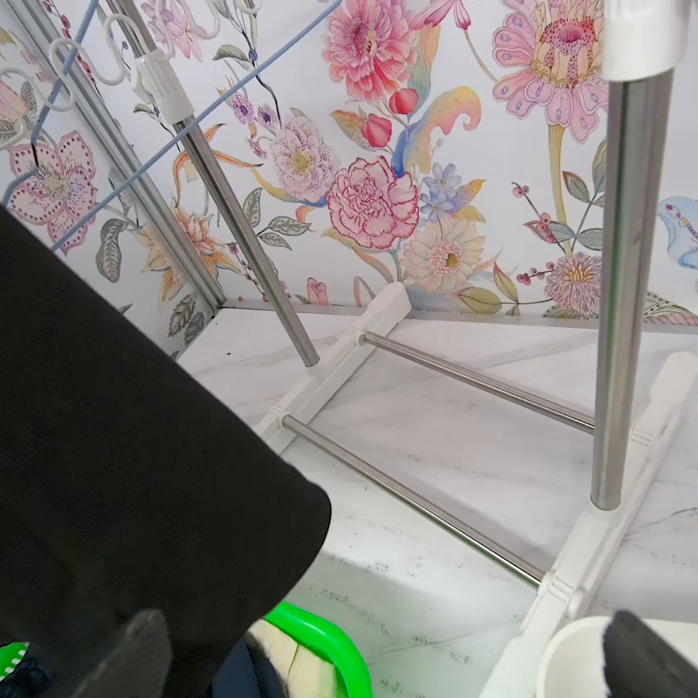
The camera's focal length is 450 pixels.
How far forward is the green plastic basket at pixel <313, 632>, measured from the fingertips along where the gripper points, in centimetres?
16.2cm.
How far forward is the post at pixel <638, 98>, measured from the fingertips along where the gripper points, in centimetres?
14.1cm.
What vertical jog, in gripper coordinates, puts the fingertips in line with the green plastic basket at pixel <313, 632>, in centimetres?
Down 22.0cm.
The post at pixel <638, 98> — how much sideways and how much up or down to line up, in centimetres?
Right 9.9cm, then up 10.3cm.
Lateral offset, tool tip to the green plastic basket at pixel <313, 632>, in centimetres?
Left 5.3cm.
